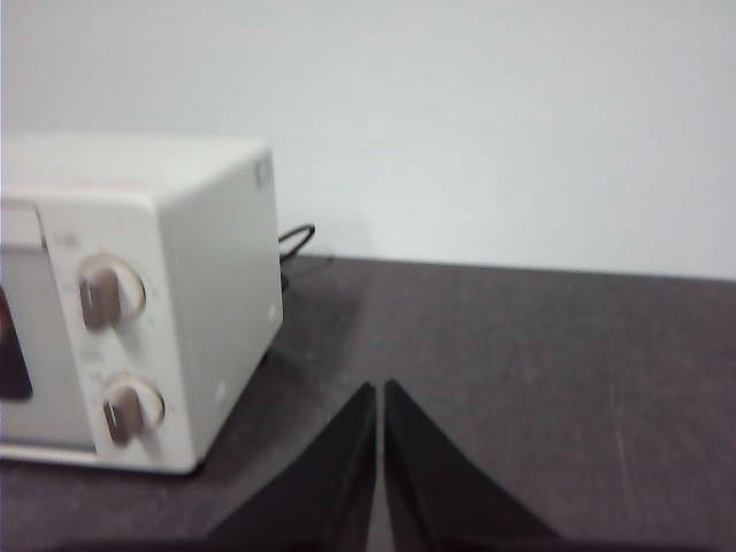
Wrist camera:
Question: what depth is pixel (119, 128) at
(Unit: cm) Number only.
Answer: 70.3

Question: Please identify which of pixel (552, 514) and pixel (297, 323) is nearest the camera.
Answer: pixel (552, 514)

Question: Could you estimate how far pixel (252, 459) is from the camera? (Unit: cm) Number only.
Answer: 37.4

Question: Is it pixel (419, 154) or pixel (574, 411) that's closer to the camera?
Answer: pixel (574, 411)

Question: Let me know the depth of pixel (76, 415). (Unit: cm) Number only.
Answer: 31.8

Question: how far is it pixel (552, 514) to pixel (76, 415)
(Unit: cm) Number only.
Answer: 30.4

